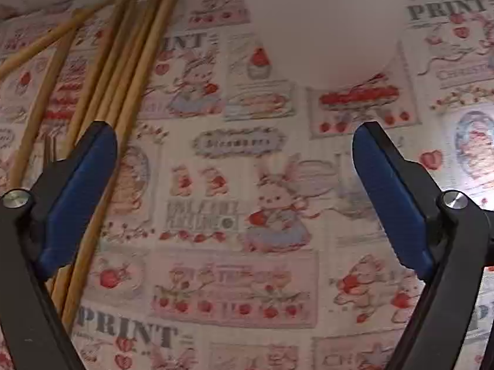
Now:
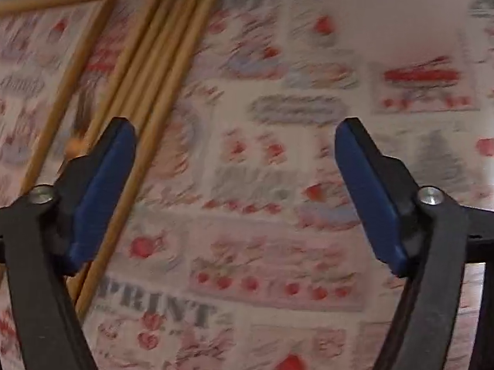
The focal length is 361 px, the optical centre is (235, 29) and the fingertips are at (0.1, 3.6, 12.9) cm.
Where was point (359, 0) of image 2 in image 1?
[279, 34]
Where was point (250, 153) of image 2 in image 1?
[196, 186]
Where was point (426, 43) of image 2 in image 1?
[357, 65]
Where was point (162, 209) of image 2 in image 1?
[123, 243]
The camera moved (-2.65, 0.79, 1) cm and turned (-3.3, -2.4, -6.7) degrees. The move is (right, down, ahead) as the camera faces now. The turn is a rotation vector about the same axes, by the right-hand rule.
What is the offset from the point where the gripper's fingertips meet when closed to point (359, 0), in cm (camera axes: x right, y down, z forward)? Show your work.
Same point in image 1: (279, 34)
Lens distortion: too large to triangulate
Depth by eye: about 14.5 cm
Right of the camera: about 5.2 cm
Down from the camera: about -1.2 cm
From the fingertips = (right, down, depth) - fingertips = (5.2, -1.2, 14.5) - (0.1, 3.6, 12.9) = (5.1, -4.8, 1.6) cm
Is that point where the fingertips would close? no
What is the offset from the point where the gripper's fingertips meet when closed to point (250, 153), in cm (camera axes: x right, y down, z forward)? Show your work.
Same point in image 1: (196, 186)
Lens distortion: too large to triangulate
Depth by eye: about 15.3 cm
Right of the camera: about 0.7 cm
Down from the camera: about 5.5 cm
From the fingertips = (right, down, depth) - fingertips = (0.7, 5.5, 15.3) - (0.1, 3.6, 12.9) = (0.6, 1.9, 2.4) cm
Is that point where the fingertips would close? no
